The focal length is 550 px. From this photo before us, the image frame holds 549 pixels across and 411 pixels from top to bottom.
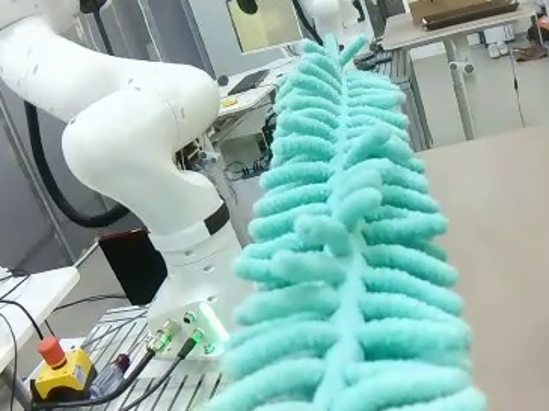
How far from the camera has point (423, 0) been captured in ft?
6.966

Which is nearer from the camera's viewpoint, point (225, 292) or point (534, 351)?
point (534, 351)

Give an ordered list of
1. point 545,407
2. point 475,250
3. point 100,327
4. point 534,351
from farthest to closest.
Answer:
point 100,327 → point 475,250 → point 534,351 → point 545,407

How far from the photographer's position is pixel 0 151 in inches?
137.86

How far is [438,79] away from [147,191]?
3358mm

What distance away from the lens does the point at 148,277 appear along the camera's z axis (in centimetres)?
244.2

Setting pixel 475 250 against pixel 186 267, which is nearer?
pixel 475 250

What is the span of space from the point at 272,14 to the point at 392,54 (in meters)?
0.911

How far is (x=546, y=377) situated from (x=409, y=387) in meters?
0.334

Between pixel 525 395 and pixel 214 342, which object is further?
pixel 214 342

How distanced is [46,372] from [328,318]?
2.676ft

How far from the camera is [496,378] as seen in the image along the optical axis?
14.76 inches

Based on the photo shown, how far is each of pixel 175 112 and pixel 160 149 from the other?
0.171ft

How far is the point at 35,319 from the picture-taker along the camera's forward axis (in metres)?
0.862

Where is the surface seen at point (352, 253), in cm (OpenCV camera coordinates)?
(1.7, 1.1, 11.8)

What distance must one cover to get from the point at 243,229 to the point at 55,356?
1.739m

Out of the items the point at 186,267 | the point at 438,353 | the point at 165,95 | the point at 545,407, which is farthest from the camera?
the point at 186,267

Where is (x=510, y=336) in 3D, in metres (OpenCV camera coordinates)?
(0.194, 0.109, 0.410)

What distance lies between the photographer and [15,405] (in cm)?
79.9

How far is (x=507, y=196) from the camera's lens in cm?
62.3

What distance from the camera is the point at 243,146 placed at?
2513 millimetres

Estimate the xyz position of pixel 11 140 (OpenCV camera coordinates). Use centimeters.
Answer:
(-191.3, -46.5, 360.2)

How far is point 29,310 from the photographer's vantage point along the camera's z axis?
89.1cm
